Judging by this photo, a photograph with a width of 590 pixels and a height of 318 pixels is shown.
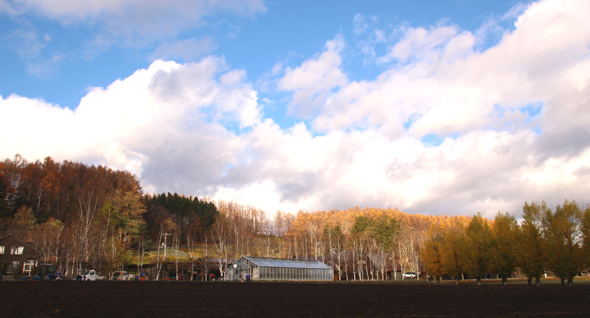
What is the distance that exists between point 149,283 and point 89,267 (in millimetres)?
28292

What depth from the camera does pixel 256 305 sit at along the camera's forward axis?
2109 cm

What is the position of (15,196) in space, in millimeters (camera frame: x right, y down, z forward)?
(-59150, 7981, 73500)

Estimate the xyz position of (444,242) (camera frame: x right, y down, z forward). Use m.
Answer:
(28.73, 16.03, 66.81)

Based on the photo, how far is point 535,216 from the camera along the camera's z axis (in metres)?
51.6

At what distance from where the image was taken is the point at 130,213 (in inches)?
3066

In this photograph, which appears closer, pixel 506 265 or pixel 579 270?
pixel 579 270

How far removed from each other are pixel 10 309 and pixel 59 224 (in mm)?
55268

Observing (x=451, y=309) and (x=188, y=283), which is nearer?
(x=451, y=309)

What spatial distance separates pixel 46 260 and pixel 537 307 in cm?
7310

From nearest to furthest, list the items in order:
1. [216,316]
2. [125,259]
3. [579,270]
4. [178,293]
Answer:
[216,316] → [178,293] → [579,270] → [125,259]

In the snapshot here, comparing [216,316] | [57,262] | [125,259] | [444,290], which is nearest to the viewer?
[216,316]

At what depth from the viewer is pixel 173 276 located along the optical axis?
74.4 metres

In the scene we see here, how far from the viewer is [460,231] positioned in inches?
3078

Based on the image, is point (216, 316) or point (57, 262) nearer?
point (216, 316)

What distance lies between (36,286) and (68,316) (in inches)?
852

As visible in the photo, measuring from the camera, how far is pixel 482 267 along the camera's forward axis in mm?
58281

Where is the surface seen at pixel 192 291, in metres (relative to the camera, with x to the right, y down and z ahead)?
(-9.13, 11.82, 30.95)

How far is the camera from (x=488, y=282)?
66.1 metres

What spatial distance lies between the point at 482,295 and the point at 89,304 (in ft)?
93.8

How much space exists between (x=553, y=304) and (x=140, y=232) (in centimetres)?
7382

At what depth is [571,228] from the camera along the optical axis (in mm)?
47688

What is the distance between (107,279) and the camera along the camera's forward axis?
173 ft
